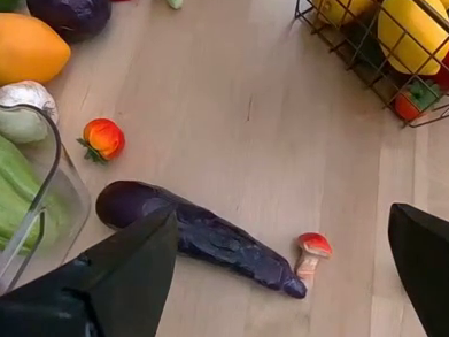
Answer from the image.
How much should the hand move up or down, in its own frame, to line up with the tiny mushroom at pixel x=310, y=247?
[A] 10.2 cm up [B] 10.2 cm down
[B] 10.2 cm down
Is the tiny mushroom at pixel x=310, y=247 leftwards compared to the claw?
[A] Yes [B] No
[B] No
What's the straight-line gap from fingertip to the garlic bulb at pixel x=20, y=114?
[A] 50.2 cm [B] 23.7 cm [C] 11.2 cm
[B] 23.7 cm
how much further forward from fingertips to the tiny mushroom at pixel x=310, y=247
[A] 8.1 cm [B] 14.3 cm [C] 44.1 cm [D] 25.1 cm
[B] 14.3 cm
